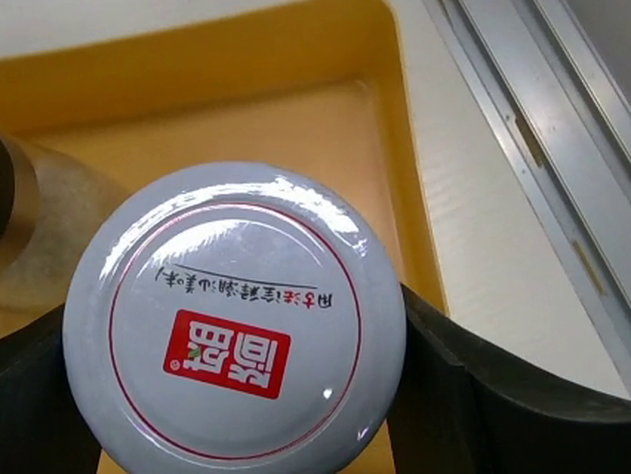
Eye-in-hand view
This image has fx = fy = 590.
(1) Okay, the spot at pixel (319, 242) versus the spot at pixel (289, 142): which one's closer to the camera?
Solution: the spot at pixel (319, 242)
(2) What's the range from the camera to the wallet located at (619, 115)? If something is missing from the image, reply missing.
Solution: missing
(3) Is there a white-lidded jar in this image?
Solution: yes
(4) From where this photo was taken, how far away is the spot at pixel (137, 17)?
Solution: 263 millimeters
